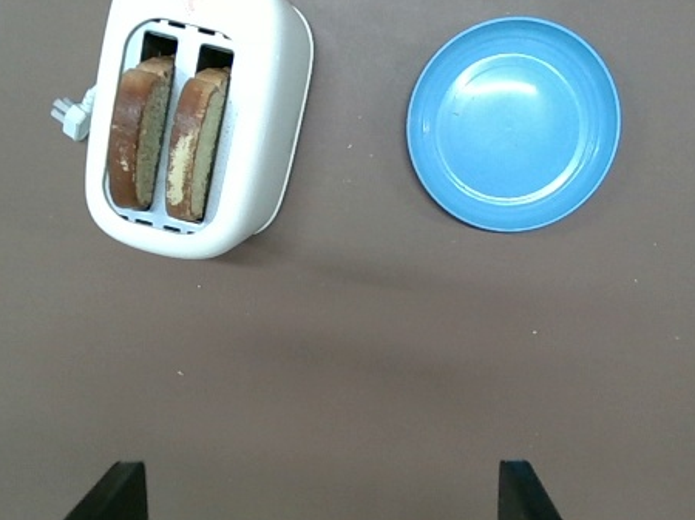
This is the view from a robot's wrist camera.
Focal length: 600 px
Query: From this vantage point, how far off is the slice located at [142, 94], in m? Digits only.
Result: 0.392
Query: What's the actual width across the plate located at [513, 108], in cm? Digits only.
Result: 19.7
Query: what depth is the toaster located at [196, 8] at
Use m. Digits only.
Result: 0.418
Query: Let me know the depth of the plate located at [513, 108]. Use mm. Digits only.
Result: 571
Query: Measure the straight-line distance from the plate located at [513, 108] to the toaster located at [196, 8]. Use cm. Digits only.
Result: 30.4
